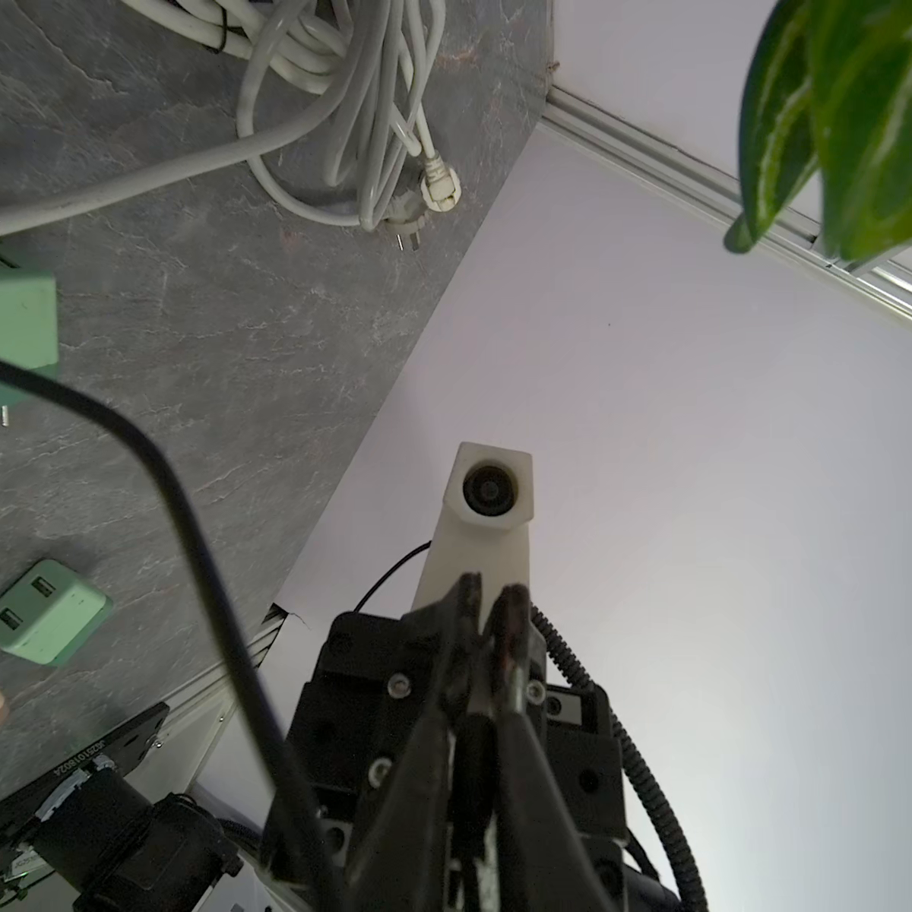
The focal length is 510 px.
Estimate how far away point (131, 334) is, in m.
0.245
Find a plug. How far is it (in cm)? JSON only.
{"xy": [50, 612], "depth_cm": 25.6}
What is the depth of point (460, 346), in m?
0.666
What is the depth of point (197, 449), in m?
0.336
